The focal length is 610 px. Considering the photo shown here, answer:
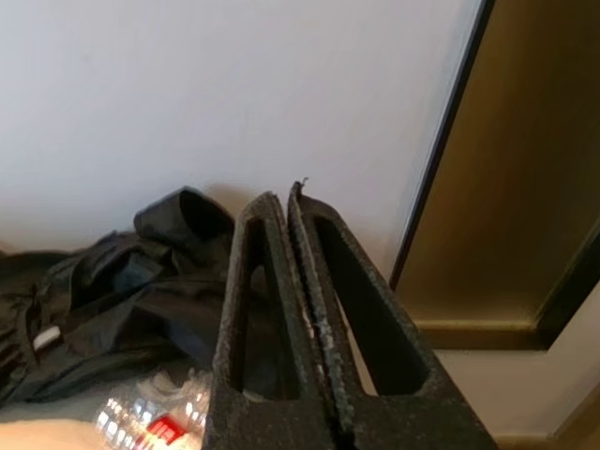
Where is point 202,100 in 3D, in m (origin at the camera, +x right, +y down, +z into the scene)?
(-0.106, -0.133, 0.645)

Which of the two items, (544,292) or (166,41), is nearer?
(166,41)

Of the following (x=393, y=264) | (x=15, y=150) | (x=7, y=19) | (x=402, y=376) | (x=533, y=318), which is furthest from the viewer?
(x=533, y=318)

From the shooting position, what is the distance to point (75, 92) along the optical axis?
2.037 ft

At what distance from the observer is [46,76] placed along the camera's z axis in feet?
1.976

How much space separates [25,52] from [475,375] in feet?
3.286

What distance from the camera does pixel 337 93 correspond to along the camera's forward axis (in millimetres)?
654

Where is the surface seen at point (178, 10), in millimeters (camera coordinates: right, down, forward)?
(-116, -203, 567)

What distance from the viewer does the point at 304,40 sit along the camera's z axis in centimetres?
60.4

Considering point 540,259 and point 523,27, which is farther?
point 540,259

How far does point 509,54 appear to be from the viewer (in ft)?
2.114

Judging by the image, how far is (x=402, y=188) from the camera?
77.3 centimetres

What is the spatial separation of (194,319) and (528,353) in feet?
2.295

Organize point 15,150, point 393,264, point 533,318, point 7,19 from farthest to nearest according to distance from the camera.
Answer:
1. point 533,318
2. point 393,264
3. point 15,150
4. point 7,19

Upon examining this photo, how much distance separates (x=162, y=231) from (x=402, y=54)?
1.044ft

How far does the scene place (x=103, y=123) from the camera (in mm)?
653

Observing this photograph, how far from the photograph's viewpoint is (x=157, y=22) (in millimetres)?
572

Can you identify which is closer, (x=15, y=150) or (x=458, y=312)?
(x=15, y=150)

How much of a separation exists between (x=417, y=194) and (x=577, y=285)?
1.209 feet

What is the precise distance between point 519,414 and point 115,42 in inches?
47.34

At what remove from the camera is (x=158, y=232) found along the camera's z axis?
0.686 meters

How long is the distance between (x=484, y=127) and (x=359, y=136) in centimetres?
13.8

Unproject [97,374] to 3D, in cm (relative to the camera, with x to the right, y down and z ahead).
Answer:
(-21.0, 15.5, 59.6)
